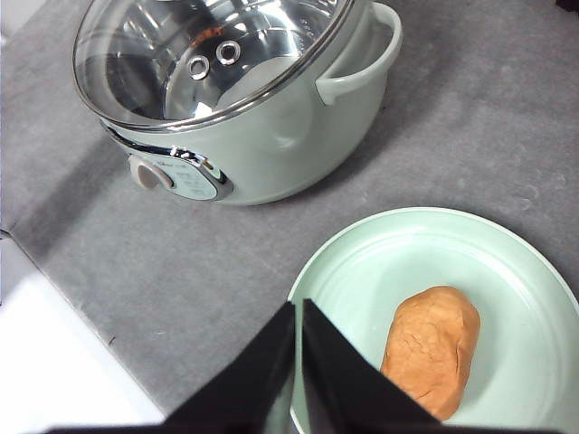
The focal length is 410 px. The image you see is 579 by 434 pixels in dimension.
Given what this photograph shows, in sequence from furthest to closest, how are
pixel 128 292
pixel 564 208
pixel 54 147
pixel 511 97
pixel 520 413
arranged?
pixel 54 147 → pixel 128 292 → pixel 511 97 → pixel 564 208 → pixel 520 413

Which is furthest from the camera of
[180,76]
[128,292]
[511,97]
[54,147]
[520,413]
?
[54,147]

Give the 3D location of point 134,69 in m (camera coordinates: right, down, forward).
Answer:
(-0.150, -0.135, 0.379)

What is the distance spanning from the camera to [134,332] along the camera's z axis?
14.77 inches

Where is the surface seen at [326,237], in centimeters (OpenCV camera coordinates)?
(2.5, 1.9, 35.5)

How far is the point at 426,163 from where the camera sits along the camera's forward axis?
1.161 feet

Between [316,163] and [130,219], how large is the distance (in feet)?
0.728

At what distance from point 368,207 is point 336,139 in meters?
0.069

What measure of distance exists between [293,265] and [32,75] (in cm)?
52.7

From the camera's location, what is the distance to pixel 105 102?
31.9cm

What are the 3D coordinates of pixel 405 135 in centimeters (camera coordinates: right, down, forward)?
(9.8, -7.3, 37.1)

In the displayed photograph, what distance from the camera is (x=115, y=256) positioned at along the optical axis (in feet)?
1.371

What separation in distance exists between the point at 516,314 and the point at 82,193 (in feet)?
1.467

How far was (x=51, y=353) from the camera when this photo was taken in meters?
0.394

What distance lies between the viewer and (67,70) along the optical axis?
1.912 feet

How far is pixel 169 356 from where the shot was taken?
0.355 m

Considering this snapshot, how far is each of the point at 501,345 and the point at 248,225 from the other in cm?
22.6

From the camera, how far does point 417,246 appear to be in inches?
12.60

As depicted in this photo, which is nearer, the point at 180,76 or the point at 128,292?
the point at 128,292

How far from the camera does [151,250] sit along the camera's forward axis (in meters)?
0.407

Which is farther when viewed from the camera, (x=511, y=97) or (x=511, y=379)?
(x=511, y=97)

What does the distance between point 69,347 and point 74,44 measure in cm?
27.3

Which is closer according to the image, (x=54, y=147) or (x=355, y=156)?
(x=355, y=156)
